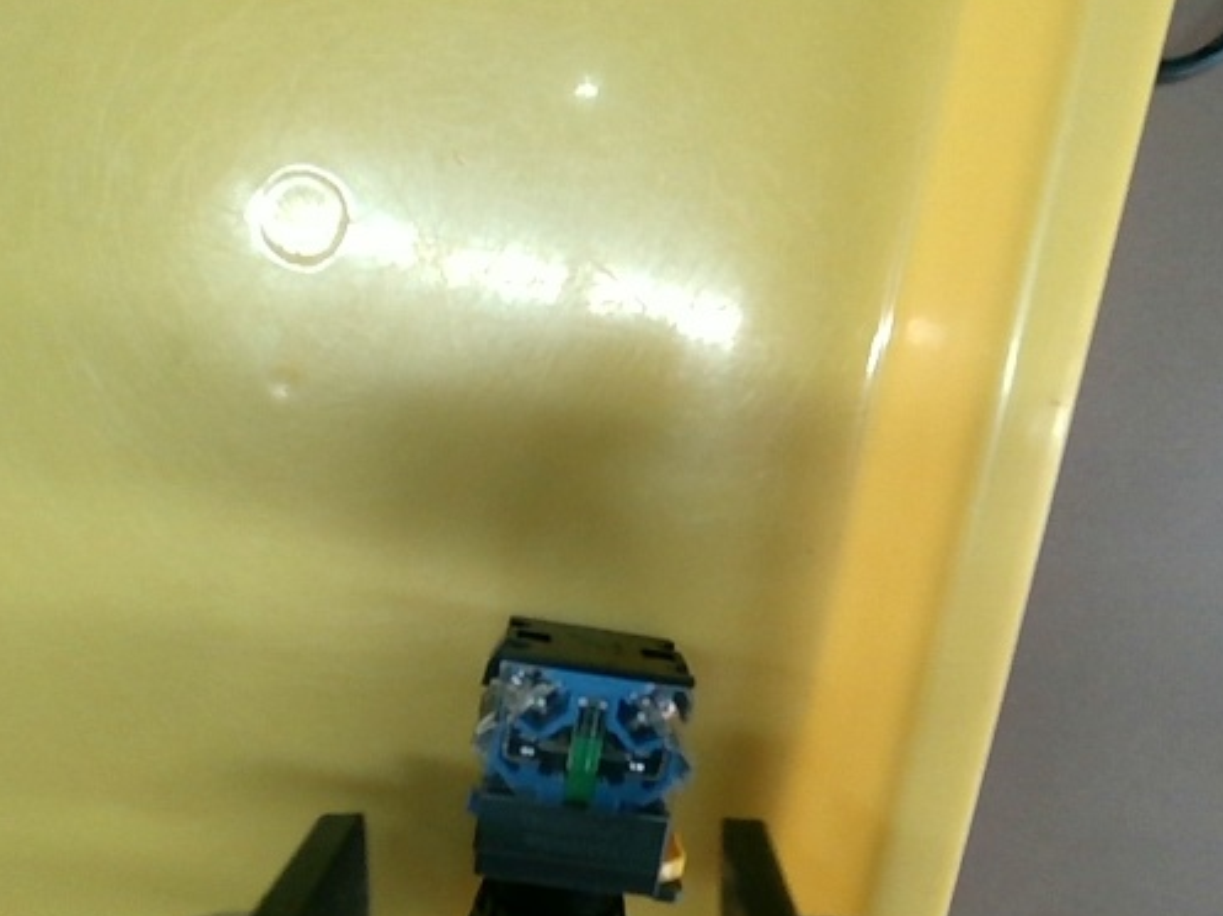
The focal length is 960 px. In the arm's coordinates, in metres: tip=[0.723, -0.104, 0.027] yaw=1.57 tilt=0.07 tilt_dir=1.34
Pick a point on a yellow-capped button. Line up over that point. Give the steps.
Yellow-capped button: pixel (577, 789)
Where the gripper would land: (548, 867)
Gap right in the picture: about 0.005 m
Gap up in the picture: about 0.015 m
Picture right, in the arm's axes = (cos(yaw), sin(yaw)) = (cos(1.57), sin(1.57)) = (0.001, 1.000)
Picture up, in the arm's axes = (-sin(yaw), cos(yaw)) = (-1.000, 0.001)
Move = gap right * picture right + gap up * picture up = 0.005 * (0.001, 1.000) + 0.015 * (-1.000, 0.001) = (-0.015, 0.005) m
New position = tip + move = (0.723, -0.104) + (-0.015, 0.005) = (0.708, -0.099) m
Length of the move = sqrt((-0.015)^2 + 0.005^2) = 0.016 m
Already lined up (within 0.02 m)? 0.016 < 0.02, so yes
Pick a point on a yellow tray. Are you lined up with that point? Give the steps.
Yellow tray: pixel (313, 422)
Where the gripper would land: (548, 867)
Gap right in the picture: about -0.041 m
Gap up in the picture: about 0.077 m
Picture right, in the arm's axes = (cos(yaw), sin(yaw)) = (cos(1.57), sin(1.57)) = (0.001, 1.000)
Picture up, in the arm's axes = (-sin(yaw), cos(yaw)) = (-1.000, 0.001)
Move = gap right * picture right + gap up * picture up = -0.041 * (0.001, 1.000) + 0.077 * (-1.000, 0.001) = (-0.077, -0.041) m
New position = tip + move = (0.723, -0.104) + (-0.077, -0.041) = (0.646, -0.145) m
Length of the move = sqrt((-0.077)^2 + (-0.041)^2) = 0.087 m
Lined up (within 0.02 m)? 0.087 >= 0.02, so no
